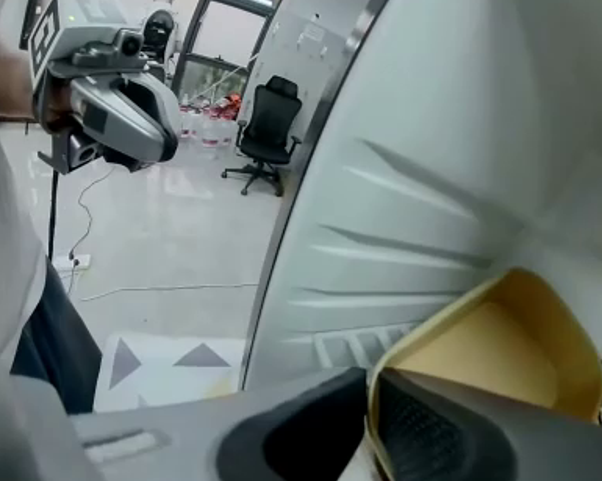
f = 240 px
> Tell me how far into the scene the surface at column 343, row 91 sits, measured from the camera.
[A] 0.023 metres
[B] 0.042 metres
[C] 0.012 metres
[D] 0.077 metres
D
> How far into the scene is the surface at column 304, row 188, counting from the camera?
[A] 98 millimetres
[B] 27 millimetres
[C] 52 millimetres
A
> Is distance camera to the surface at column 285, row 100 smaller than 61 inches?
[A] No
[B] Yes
A
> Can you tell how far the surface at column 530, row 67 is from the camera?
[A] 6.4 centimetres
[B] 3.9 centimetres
A
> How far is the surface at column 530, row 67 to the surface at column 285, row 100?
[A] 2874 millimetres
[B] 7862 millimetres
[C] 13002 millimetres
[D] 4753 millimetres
A
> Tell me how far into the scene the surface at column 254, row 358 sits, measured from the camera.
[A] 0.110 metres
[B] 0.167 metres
B
